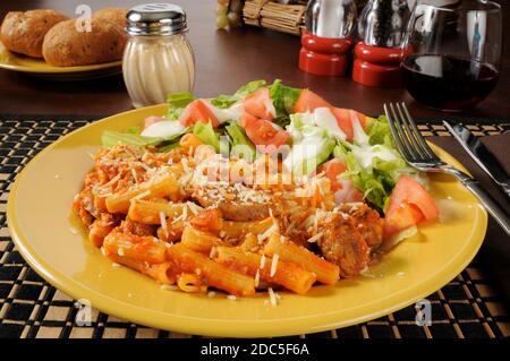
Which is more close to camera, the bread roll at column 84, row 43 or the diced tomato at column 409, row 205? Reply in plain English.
Between the bread roll at column 84, row 43 and the diced tomato at column 409, row 205, the one closer to the camera is the diced tomato.
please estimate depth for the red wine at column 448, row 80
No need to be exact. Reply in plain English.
The image puts the red wine at column 448, row 80 at a depth of 31 in.
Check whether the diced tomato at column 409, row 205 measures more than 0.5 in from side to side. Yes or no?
Yes.
